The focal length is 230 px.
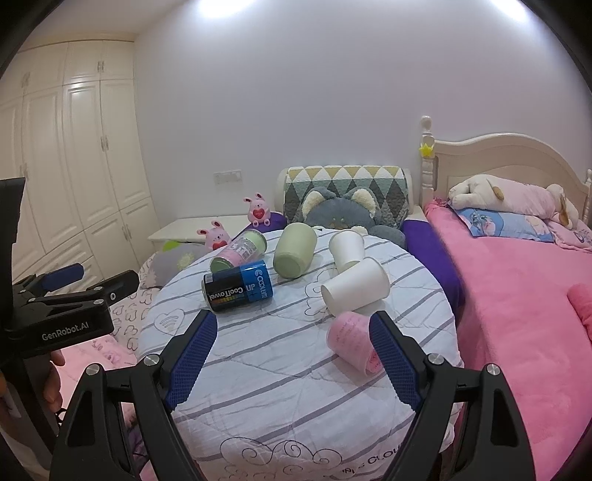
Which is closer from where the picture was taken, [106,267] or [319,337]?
[319,337]

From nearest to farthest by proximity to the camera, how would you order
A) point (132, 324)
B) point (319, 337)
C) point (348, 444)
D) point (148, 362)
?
1. point (148, 362)
2. point (348, 444)
3. point (319, 337)
4. point (132, 324)

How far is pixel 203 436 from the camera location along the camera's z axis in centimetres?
17.2

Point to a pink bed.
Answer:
[518, 296]

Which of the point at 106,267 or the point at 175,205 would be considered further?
the point at 175,205

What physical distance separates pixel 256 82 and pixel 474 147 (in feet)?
4.353

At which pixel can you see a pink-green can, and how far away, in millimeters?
[239,252], 424 millimeters

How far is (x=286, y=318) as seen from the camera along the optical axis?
13.06 inches

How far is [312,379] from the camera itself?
233 mm

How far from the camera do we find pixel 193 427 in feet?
0.589

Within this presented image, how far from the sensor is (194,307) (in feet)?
1.212

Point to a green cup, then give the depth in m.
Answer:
[295, 250], 0.409 m

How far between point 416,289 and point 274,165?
1212 millimetres

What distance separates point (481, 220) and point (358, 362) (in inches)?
38.57

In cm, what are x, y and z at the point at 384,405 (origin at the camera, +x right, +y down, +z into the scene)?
(9.5, 15.8, 18.5)

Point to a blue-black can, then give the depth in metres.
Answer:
(239, 291), 0.344 metres

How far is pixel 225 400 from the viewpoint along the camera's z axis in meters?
0.213

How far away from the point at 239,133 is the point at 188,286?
121.1 cm

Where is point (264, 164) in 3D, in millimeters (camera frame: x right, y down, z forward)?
(-176, -561, 1358)

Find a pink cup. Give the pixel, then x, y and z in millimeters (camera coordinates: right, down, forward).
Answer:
(353, 342), at (64, 94, 221)

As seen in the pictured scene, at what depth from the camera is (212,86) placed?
3.804 feet

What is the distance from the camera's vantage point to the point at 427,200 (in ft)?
3.595
